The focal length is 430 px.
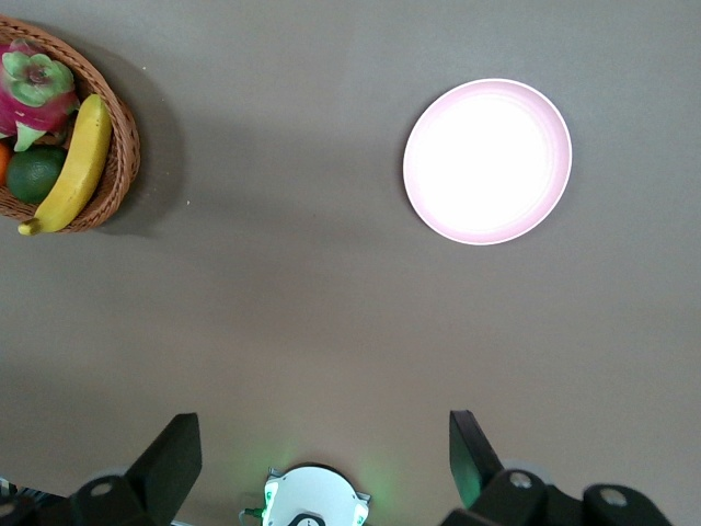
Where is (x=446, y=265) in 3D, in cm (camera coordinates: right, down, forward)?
(12.7, 0.1, 57.7)

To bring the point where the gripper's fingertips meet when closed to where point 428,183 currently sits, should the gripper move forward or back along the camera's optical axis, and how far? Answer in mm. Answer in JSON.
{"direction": "forward", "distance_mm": 367}

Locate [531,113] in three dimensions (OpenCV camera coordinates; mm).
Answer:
(207, -175, 487)

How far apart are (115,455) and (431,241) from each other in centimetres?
70.8

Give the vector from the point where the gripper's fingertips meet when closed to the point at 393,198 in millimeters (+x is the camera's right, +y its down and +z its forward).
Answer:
(64, -146, 392)

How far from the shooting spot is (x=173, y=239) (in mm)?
619

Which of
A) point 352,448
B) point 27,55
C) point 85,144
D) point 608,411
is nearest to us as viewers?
point 27,55

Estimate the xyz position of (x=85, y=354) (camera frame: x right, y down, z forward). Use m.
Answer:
(-0.454, 0.152, 0.714)

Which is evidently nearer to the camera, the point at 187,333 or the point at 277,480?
the point at 187,333

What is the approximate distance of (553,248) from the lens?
1.801ft

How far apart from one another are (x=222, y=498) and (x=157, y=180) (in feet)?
1.933

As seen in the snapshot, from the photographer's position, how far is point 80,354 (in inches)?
28.17

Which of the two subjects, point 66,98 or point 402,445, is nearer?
point 66,98

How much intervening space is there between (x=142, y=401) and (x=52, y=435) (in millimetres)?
226

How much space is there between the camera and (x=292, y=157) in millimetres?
555

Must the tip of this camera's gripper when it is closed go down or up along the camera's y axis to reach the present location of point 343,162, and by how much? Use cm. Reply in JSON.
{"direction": "up", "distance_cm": 19.2}

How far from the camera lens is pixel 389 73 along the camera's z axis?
19.91 inches

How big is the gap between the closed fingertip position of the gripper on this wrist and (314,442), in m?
0.600

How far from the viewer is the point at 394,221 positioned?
566mm

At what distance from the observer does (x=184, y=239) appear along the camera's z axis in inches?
24.27

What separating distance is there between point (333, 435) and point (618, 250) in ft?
1.661

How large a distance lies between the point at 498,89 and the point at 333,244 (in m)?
0.281

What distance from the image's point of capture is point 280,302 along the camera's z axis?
2.066 feet

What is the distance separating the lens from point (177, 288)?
2.117 ft

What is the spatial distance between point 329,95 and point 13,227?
53.1cm

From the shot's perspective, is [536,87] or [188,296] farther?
[188,296]

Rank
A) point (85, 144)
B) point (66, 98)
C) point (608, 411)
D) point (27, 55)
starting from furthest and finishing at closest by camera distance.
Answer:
point (608, 411) > point (85, 144) > point (66, 98) > point (27, 55)
